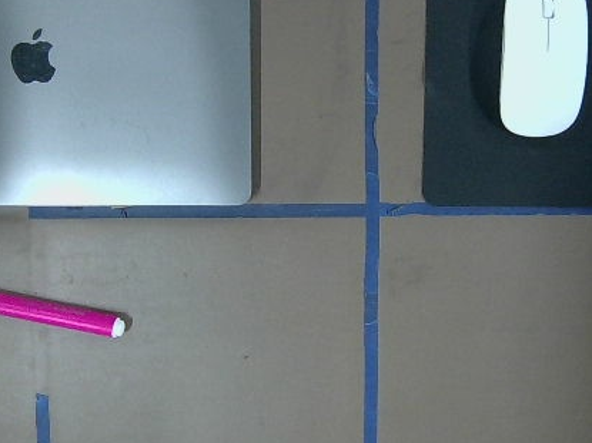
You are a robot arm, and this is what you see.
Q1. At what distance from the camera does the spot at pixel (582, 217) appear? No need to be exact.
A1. 48 cm

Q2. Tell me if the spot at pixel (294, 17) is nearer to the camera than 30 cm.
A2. No

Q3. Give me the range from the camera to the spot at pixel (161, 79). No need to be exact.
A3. 48 cm

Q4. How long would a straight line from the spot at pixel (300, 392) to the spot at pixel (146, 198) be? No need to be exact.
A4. 18 cm

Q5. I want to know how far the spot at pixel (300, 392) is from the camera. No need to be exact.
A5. 50 cm

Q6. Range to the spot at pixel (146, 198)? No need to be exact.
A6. 48 cm

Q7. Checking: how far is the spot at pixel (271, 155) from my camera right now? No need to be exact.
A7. 48 cm

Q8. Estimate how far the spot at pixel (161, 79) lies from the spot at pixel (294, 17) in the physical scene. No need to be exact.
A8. 10 cm

